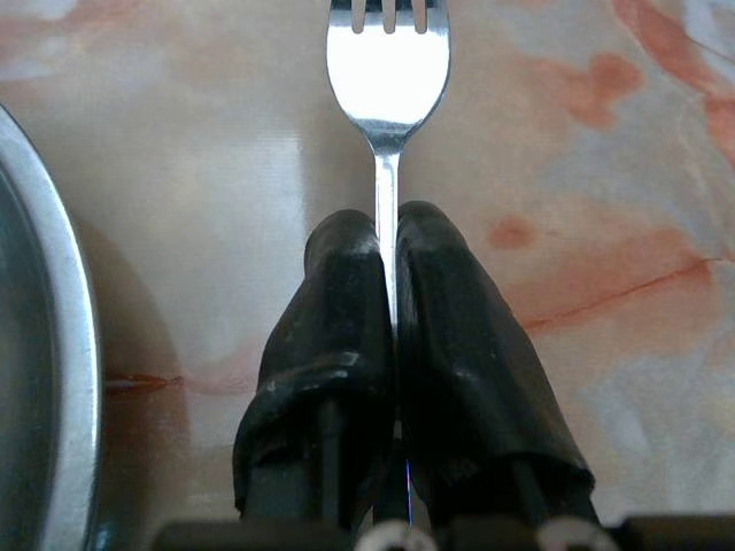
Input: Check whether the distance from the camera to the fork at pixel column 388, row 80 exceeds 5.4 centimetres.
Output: yep
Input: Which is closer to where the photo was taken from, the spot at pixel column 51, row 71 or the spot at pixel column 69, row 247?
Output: That's the spot at pixel column 69, row 247.
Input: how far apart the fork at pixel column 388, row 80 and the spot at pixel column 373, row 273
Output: My estimate is 4.7 centimetres.
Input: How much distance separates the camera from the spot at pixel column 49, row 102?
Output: Maybe 12.6 centimetres.
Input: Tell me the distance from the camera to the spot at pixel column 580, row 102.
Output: I'd say 15.6 centimetres.
